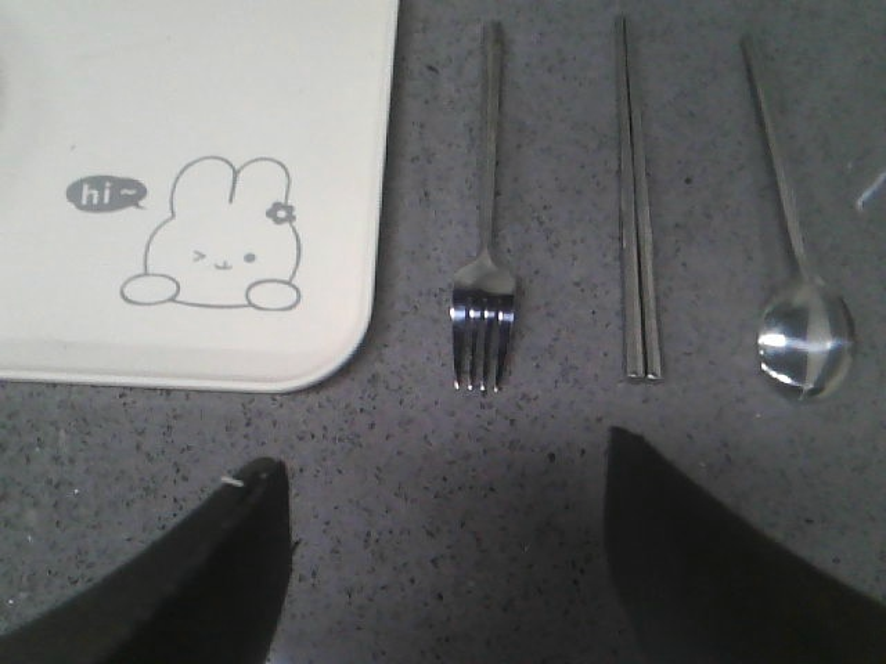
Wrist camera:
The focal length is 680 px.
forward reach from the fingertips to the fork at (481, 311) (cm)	14.3
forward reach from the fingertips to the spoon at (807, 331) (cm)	14.8
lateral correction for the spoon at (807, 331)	right
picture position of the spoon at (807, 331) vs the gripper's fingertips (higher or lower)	higher
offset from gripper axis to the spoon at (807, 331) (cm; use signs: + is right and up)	(13.7, -2.7)
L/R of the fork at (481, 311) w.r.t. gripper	right
